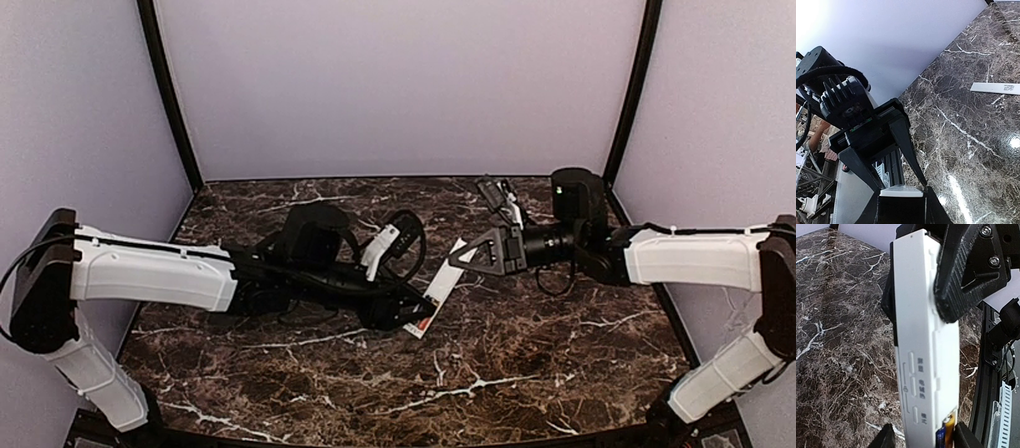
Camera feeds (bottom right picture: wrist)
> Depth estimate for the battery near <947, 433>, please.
approximately 8.3 centimeters
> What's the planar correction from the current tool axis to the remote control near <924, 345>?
left: 0.1 centimeters / up: 5.8 centimeters
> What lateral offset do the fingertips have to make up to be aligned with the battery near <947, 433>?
right: 1.3 centimeters
